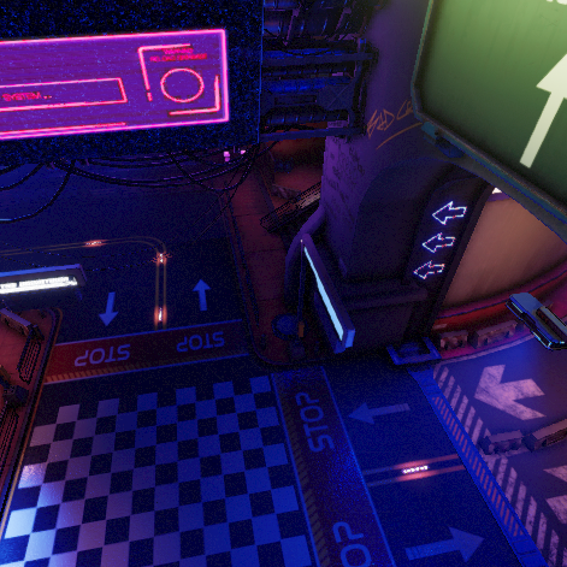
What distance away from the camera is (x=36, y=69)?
9.76 metres

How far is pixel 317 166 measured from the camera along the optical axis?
37.5 m

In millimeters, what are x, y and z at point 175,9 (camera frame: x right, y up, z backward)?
(-2619, 6494, -9464)

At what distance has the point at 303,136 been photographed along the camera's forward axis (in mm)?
13467

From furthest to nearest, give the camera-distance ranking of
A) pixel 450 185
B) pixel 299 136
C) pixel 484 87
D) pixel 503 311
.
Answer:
pixel 503 311 → pixel 450 185 → pixel 299 136 → pixel 484 87

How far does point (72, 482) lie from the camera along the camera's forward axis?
48.0 ft

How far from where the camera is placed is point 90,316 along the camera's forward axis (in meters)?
21.9

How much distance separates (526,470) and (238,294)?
53.7ft

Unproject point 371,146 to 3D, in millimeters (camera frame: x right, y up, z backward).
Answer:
(2885, 4540, -13506)

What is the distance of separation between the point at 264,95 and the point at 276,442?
43.8 ft

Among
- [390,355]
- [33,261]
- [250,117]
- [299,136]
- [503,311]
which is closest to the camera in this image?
[250,117]

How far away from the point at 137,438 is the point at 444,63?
1681 cm

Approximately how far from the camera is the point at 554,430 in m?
16.5

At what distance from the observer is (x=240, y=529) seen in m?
13.7

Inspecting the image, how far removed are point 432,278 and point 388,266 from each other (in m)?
2.56

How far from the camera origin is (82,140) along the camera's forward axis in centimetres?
1162

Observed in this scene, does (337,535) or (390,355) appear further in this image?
(390,355)

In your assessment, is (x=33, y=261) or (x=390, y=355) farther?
(x=33, y=261)

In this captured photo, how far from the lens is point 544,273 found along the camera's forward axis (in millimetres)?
23708

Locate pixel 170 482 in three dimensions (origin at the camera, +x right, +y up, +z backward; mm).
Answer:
(-4617, -8095, -14839)

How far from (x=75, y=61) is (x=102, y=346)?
47.5 feet

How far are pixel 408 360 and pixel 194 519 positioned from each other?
12.3 m
